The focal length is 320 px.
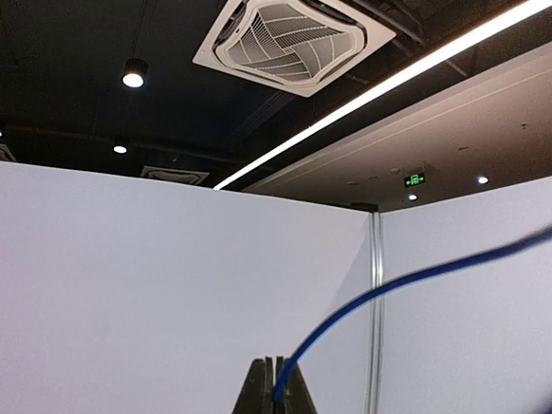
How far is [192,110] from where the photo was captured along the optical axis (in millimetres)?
3783

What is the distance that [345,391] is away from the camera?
801 mm

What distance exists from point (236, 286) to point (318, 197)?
173.29 inches

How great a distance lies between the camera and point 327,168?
12.312 feet

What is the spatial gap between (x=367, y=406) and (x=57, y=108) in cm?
423.6

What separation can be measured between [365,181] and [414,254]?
3423 mm

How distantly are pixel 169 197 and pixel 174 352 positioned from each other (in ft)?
1.076

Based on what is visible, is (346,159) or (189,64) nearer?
(189,64)

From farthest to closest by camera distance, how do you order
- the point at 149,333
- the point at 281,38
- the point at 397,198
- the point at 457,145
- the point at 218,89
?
the point at 397,198
the point at 218,89
the point at 457,145
the point at 281,38
the point at 149,333

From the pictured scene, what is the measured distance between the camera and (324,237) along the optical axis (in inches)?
33.43

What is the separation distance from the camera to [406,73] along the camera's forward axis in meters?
1.865

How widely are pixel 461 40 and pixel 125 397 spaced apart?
6.979 ft

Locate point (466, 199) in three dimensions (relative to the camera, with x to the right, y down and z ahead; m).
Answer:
(0.469, -0.017, 0.706)

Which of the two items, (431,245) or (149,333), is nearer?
(149,333)

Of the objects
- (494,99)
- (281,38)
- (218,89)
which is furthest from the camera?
(218,89)

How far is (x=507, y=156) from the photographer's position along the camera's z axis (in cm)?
286.1

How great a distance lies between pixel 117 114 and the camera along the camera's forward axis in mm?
3630

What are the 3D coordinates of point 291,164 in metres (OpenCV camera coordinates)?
(0.183, -0.493, 3.760)

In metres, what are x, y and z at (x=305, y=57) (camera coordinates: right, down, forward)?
(0.189, -0.936, 1.878)

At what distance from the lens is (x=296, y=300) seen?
77.3cm

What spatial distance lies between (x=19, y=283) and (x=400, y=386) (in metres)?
0.965

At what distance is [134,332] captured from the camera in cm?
57.4

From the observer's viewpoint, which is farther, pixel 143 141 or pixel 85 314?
pixel 143 141
